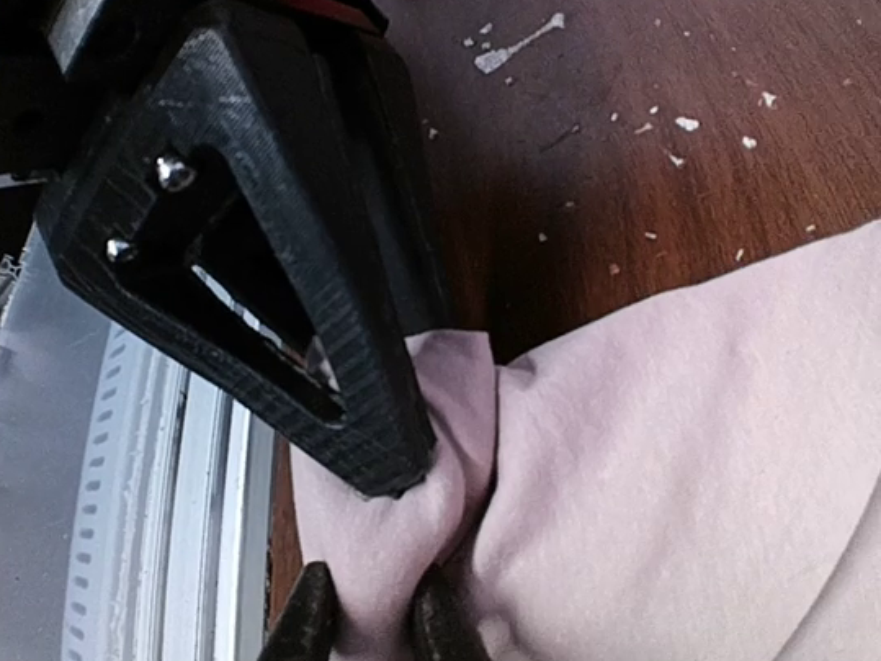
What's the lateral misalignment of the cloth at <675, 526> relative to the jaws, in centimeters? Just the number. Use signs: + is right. 4.7
